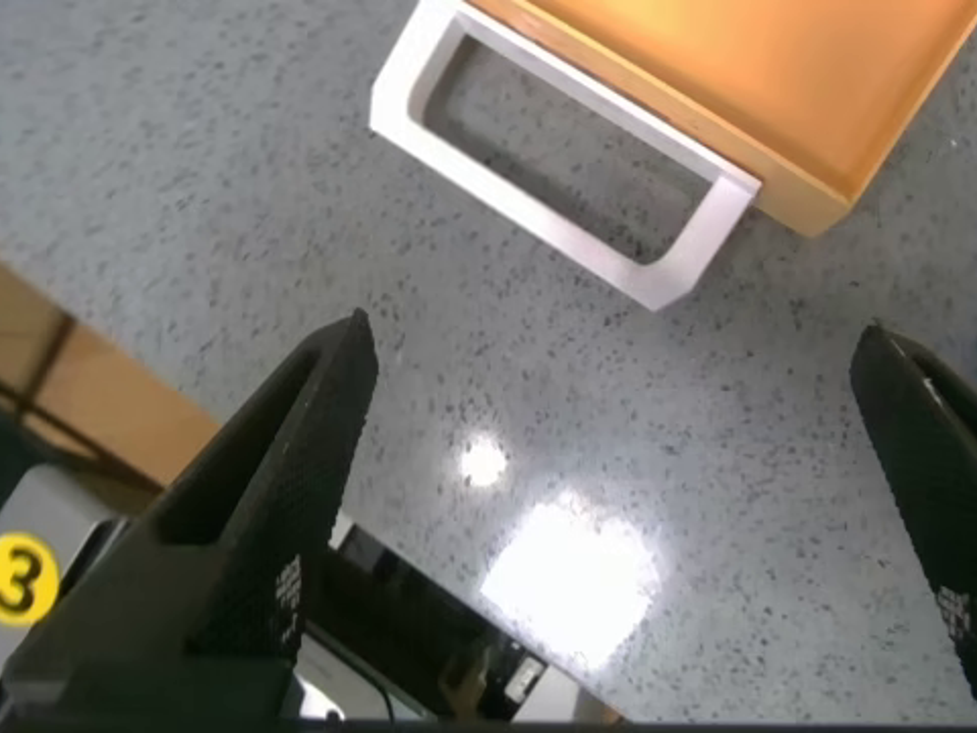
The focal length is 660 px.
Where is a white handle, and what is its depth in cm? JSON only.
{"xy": [660, 282], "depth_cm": 24.0}
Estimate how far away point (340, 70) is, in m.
0.297
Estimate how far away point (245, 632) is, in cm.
7.6
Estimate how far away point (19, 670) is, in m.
0.064
